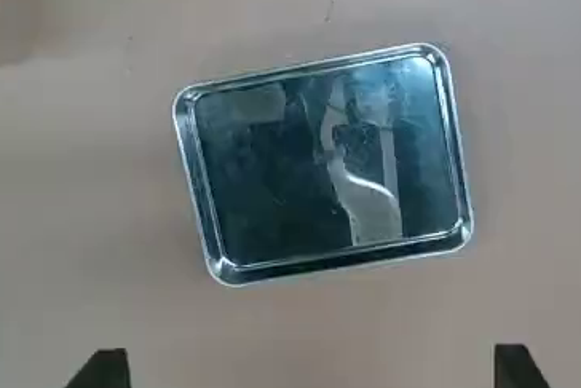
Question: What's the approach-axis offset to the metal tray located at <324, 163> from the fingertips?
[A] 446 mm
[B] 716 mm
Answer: A

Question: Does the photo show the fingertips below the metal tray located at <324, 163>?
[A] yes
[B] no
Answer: A

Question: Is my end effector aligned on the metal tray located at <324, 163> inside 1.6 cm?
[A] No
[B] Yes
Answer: A

